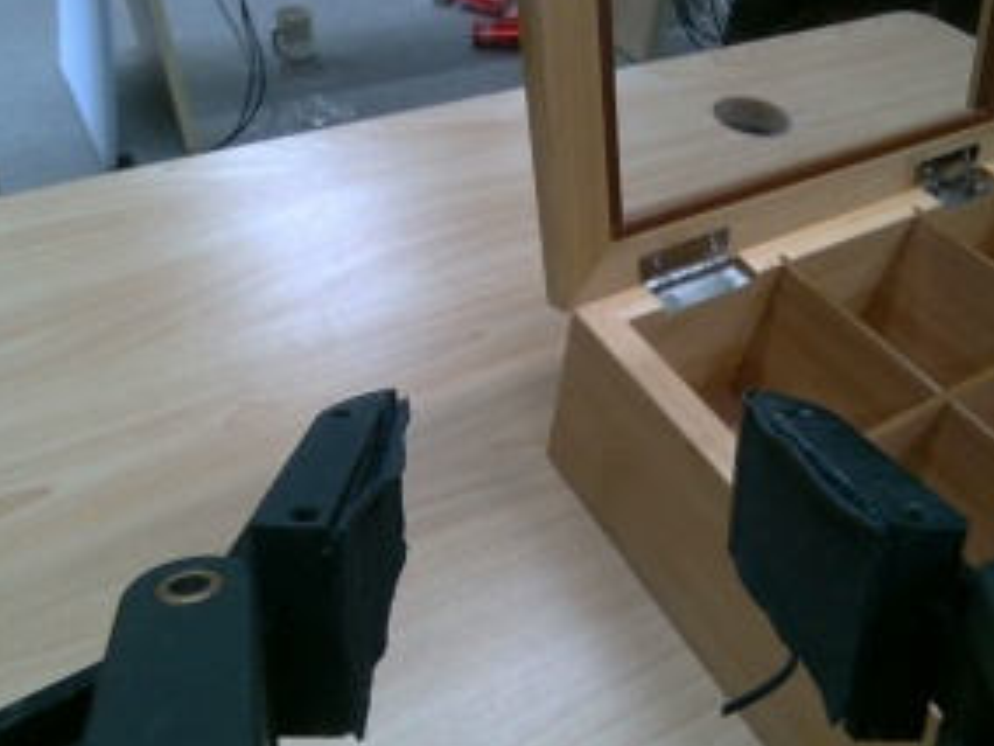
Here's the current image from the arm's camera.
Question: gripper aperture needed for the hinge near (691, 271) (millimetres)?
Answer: Looks like 20 millimetres.

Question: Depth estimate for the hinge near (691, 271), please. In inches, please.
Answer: Roughly 9.9 inches.

